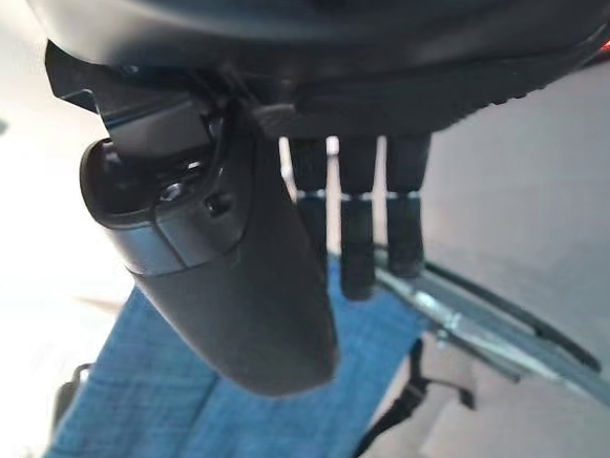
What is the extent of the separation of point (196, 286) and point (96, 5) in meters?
0.048

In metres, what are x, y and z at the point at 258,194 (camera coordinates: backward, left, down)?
(-0.064, 0.009, -0.007)

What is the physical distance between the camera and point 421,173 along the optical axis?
0.396 feet

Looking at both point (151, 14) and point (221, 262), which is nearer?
point (151, 14)

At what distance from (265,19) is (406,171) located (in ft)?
0.294

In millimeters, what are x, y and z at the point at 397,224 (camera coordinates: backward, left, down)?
(-128, -38, -2)

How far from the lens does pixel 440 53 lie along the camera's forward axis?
0.048 metres

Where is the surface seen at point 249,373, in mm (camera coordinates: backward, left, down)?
(-85, 15, 39)

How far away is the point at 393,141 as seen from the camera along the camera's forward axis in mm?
114

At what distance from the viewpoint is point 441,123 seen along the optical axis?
6.3 cm

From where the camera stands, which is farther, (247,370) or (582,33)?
(247,370)

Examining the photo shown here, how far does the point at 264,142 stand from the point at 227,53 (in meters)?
0.021

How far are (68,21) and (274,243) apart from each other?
0.048m

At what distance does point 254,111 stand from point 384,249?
0.414ft

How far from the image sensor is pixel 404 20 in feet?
0.140

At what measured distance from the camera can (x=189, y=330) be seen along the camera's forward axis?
75 millimetres

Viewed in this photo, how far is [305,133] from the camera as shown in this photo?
0.220 ft

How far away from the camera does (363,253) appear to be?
126mm

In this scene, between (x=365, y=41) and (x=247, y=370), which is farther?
(x=247, y=370)

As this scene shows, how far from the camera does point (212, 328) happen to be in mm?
74
